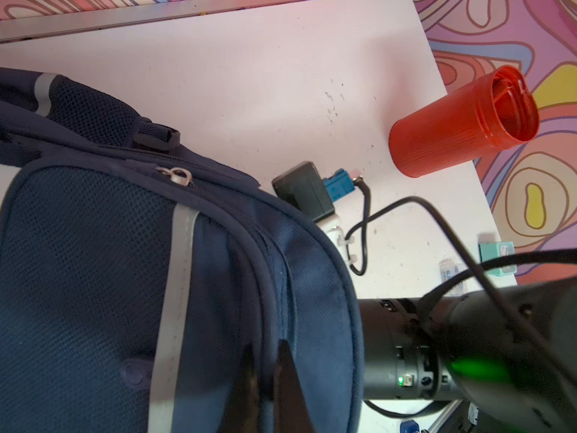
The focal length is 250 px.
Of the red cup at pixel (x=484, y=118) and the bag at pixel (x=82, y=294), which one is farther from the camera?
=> the red cup
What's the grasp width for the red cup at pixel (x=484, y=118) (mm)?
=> about 94 millimeters
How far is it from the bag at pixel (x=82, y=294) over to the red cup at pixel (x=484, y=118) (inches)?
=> about 18.0 inches
